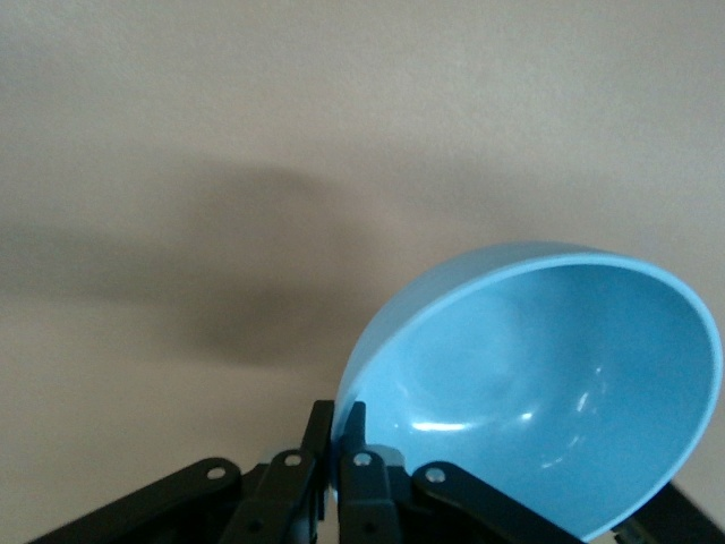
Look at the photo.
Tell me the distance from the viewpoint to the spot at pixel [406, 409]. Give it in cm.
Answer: 19.0 centimeters
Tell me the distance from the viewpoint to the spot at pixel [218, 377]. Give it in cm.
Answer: 30.6 centimeters
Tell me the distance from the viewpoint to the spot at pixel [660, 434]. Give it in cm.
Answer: 16.2 centimeters
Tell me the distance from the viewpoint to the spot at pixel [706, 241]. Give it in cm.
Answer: 36.1 centimeters
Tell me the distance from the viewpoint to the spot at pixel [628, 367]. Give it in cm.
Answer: 17.2 centimeters
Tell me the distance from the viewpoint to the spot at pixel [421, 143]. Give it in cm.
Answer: 27.5 centimeters
